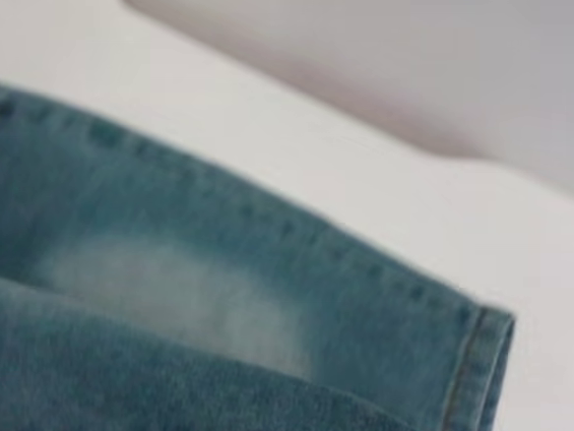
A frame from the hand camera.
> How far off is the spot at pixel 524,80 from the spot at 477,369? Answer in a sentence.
The distance is about 19.3 centimeters.
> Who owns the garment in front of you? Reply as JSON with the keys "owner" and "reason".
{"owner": null, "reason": "I can't tell who owns it from the photo."}
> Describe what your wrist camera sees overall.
A piece of blue denim clothing with a faded patch and a stitched edge lies across the lower left of the view. It rests on a plain white surface, with a greyish area beyond it at the top right. The picture is rather blurry.
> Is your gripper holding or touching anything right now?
No gripper fingers are visible in this view, so I can't see it holding or touching anything.
